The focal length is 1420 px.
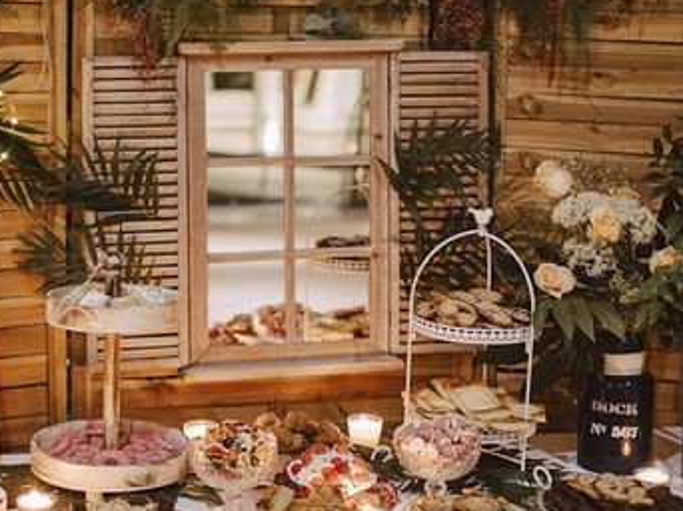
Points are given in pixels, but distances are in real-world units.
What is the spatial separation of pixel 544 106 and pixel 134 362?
159cm

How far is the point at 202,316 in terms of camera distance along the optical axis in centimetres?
454

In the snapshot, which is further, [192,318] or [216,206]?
[216,206]

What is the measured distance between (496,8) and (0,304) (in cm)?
185

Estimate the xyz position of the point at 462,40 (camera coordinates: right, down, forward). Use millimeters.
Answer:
(393, -698, 4621)

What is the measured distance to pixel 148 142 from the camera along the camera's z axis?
172 inches

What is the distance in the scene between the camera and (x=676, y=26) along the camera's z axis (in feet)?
15.6

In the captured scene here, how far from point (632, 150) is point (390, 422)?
1.23m

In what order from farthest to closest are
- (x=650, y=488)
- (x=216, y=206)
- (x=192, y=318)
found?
(x=216, y=206) → (x=192, y=318) → (x=650, y=488)

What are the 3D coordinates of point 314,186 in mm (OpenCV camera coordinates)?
(-228, -582, 11989)

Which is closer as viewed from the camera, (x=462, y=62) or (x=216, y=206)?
(x=462, y=62)

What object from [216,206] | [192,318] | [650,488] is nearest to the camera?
[650,488]

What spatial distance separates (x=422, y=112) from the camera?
15.1ft

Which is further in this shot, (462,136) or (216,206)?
(216,206)

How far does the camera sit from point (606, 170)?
15.7 feet

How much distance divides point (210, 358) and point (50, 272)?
0.62 m

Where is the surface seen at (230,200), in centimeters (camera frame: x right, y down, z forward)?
(-91, -45, 1162)

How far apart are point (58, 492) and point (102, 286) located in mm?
595

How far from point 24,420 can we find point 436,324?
1406 mm

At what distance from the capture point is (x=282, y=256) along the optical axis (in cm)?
459

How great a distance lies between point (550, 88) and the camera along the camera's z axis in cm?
474

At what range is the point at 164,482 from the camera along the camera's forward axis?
3.85 meters

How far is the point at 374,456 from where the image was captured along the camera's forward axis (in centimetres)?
421
